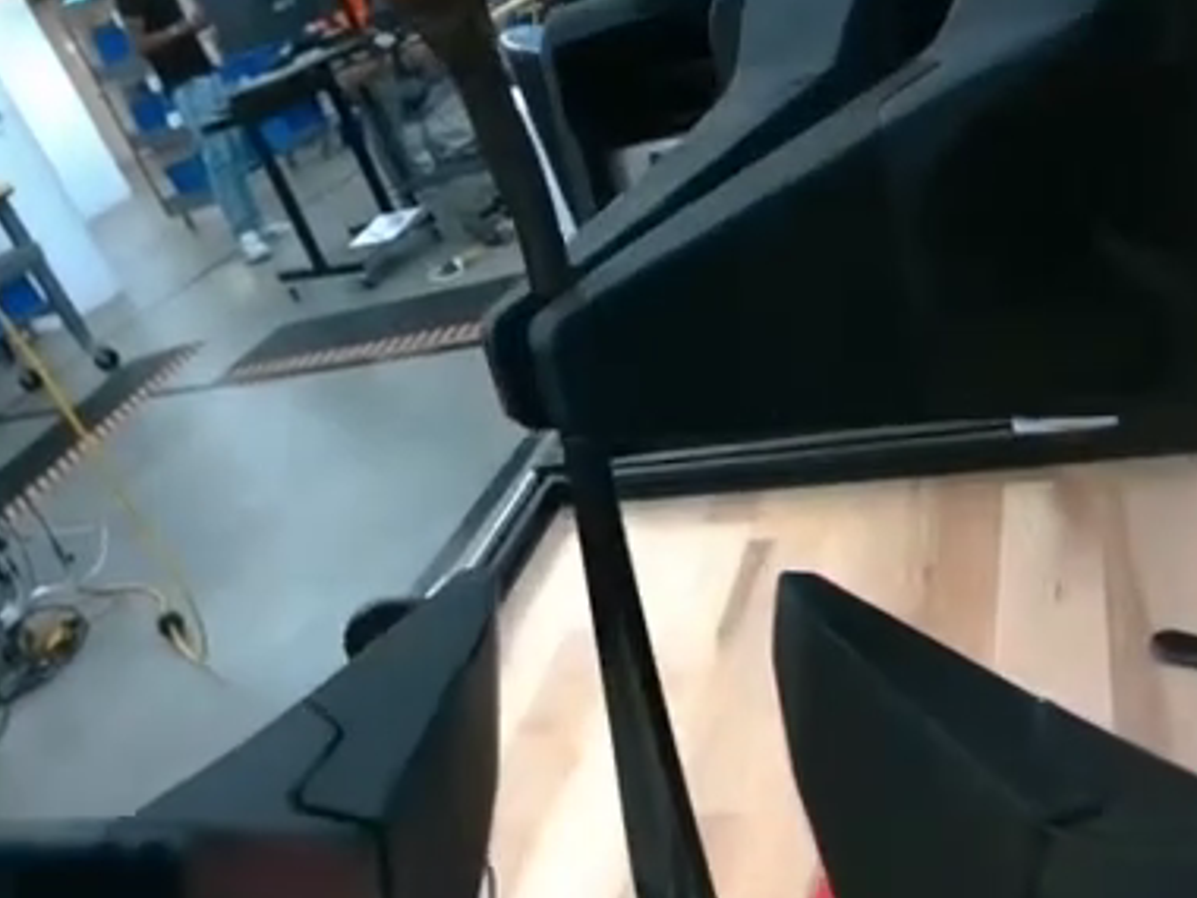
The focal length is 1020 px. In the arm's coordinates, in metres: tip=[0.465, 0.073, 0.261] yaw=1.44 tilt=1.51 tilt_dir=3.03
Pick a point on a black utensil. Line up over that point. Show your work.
Black utensil: pixel (1179, 647)
Spot straight below the gripper: (641, 612)
Error right in the picture ≈ 0.166 m
Error up in the picture ≈ 0.241 m, ignoring height (the point only appears below the landing spot because of the viewpoint)
Picture right, in the arm's axes = (cos(yaw), sin(yaw)) = (cos(1.44), sin(1.44)) = (0.130, 0.991)
Picture up, in the arm's axes = (-sin(yaw), cos(yaw)) = (-0.991, 0.130)
Move = error right × picture right + error up × picture up = 0.166 × (0.130, 0.991) + 0.241 × (-0.991, 0.130) = (-0.217, 0.196) m
Target = tip + move = (0.465, 0.073) + (-0.217, 0.196) = (0.248, 0.269) m
Distance to move = √((-0.217)² + 0.196²) = 0.292 m
Lined up to begin with (within 0.02 m)? 0.292 ≥ 0.02, so no
